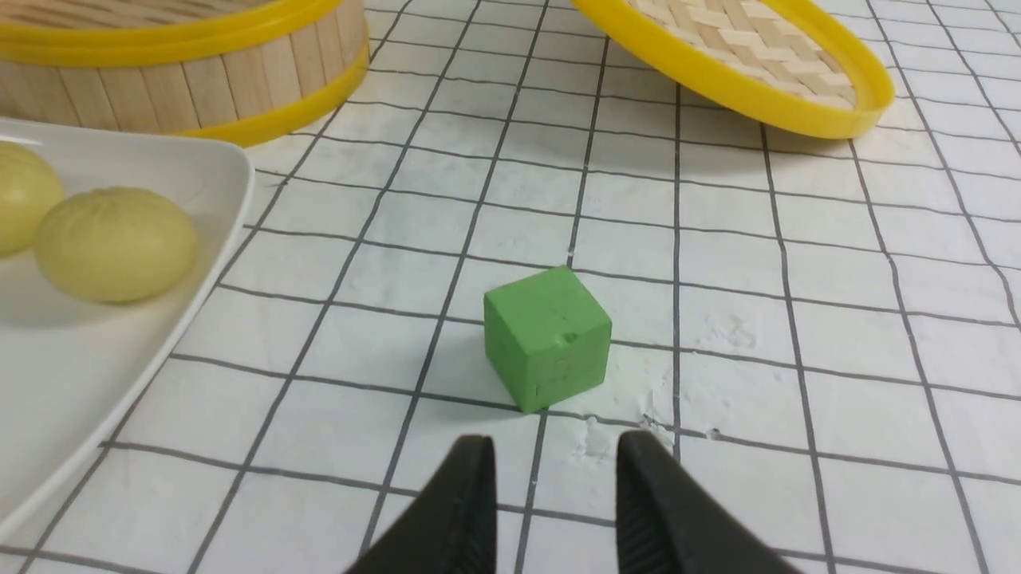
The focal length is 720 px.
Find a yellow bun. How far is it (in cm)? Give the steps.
Position in the image: (115, 237)
Endpoints: (116, 187), (116, 302)
Size in the image = 302 − 187 = 115 px
True size ≈ 4.5 cm
Depth = focal length × true size / size in the image = 720 × 4.5 / 115 = 28.2 cm
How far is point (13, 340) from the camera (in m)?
0.276
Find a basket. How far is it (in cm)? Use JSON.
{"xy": [228, 70], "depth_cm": 35.4}
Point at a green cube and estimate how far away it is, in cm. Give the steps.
Position in the image: (547, 321)
Endpoints: (525, 278), (572, 396)
Size in the image = √((572 − 525)² + (396 − 278)²) = 127 px
True size ≈ 4.7 cm
Depth = focal length × true size / size in the image = 720 × 4.7 / 127 = 26.6 cm
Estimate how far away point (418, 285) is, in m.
0.313
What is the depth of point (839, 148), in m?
0.395
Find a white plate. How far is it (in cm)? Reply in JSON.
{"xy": [83, 351], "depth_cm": 27.3}
